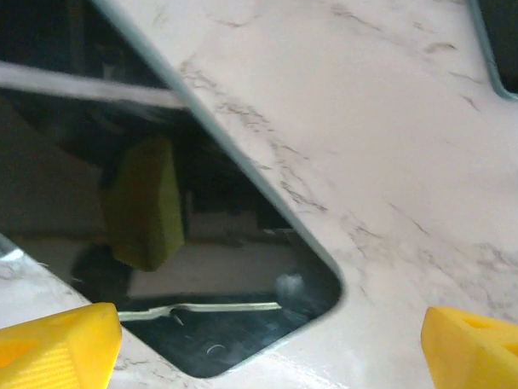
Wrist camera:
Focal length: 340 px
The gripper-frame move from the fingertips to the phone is 11.6 centimetres to the right, 8.5 centimetres up and 11.9 centimetres forward.
